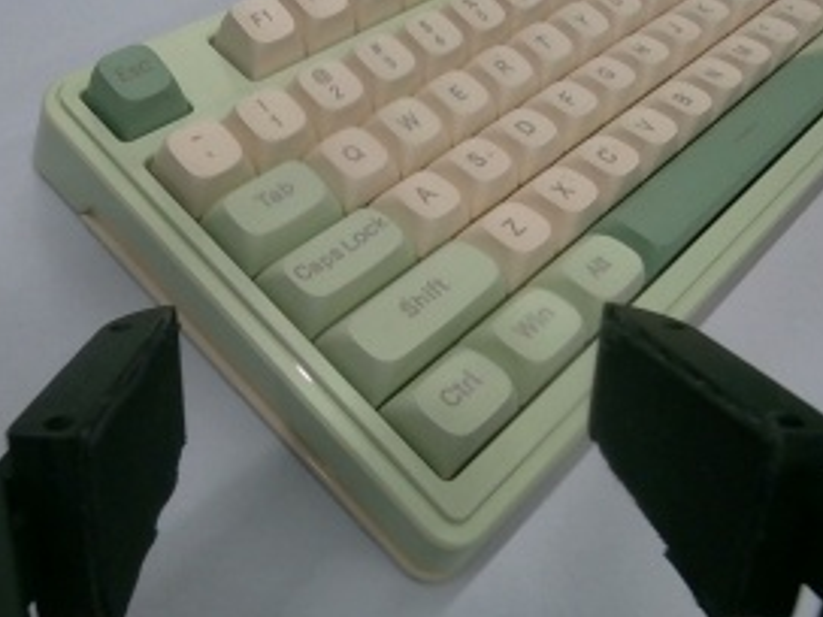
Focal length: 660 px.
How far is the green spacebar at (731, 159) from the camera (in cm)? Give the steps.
Physical size ≈ 1.7 cm
Edges: (705, 130), (750, 180)
Size in the image = √((750 - 705)² + (180 - 130)²) = 67 px
Distance from the camera = focal length · physical size / size in the image = 660 · 1.7 / 67 = 16.7 cm
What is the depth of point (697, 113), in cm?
17.6
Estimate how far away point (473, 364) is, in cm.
12.7
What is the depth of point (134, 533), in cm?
7.7
